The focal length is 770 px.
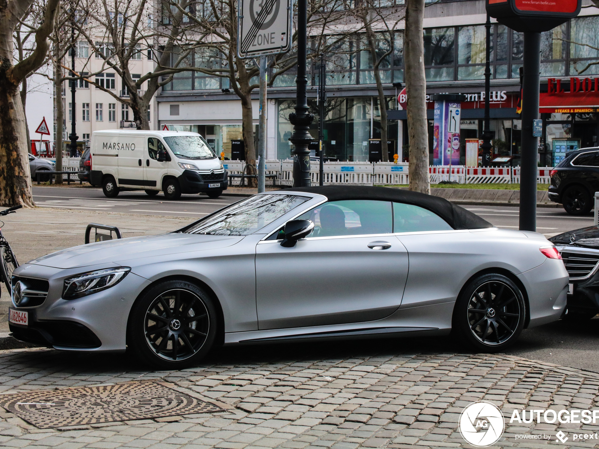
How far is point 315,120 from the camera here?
46.4 m

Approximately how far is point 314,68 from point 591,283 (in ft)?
122

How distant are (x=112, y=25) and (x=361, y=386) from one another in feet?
105

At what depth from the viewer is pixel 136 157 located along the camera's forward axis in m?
27.0

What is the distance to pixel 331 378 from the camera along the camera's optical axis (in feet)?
18.0

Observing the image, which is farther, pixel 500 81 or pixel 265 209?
pixel 500 81

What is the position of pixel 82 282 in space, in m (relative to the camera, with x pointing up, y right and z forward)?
(-0.41, -1.55, 5.44)

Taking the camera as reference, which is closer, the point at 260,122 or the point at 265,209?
the point at 265,209

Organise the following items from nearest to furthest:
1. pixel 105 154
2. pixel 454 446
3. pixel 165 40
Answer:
pixel 454 446 → pixel 105 154 → pixel 165 40

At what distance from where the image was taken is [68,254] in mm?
5919

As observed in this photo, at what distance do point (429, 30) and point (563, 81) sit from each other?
791 centimetres

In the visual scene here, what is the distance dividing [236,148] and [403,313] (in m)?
33.6

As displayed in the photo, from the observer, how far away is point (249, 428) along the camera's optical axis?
4357 mm

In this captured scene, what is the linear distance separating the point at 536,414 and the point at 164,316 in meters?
2.61

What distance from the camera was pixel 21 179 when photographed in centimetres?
1910

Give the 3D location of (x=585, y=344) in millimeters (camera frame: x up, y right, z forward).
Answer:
(-1067, 2547, 6840)

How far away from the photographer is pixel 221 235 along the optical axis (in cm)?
619

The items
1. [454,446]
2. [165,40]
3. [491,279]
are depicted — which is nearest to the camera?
[454,446]

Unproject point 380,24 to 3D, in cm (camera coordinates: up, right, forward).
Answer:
(1100, 447, 4211)

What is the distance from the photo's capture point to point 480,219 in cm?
689

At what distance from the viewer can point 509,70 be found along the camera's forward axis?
38489 millimetres

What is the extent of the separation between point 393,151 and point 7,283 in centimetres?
3611

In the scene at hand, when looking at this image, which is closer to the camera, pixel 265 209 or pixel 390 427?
pixel 390 427
